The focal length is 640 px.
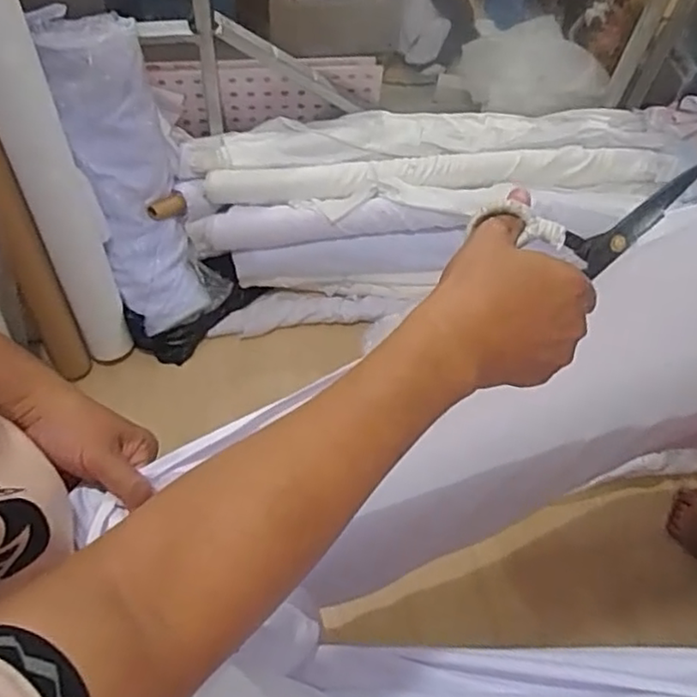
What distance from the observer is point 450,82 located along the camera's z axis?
7.727ft

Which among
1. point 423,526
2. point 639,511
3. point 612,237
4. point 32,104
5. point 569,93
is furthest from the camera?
point 569,93

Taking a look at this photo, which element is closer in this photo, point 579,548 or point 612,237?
point 612,237

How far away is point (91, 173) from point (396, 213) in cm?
75.1

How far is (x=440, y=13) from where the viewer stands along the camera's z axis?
2.307 meters

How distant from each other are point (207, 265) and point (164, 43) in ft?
1.855

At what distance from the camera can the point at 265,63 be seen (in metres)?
1.596

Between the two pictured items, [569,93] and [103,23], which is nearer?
[103,23]

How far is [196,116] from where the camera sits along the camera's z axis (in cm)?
172.6

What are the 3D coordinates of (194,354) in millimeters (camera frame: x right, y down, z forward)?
(-405, 13, 1691)

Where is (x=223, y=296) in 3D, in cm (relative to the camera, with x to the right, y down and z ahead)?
(-34.0, -14.5, 173.9)

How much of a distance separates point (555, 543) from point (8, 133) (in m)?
1.627

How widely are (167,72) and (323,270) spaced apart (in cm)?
65.0

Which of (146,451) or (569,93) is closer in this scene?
(146,451)

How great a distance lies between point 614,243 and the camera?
463 mm

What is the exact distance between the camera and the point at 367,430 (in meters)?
0.361

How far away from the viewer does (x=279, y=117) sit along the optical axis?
5.678 ft

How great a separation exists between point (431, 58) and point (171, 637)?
2442mm

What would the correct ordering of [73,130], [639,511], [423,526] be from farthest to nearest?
[639,511] → [73,130] → [423,526]

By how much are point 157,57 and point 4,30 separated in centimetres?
45.1

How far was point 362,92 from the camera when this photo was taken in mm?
1726

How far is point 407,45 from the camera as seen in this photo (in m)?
2.367

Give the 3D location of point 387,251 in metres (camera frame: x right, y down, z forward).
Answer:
(0.104, -0.258, 1.681)
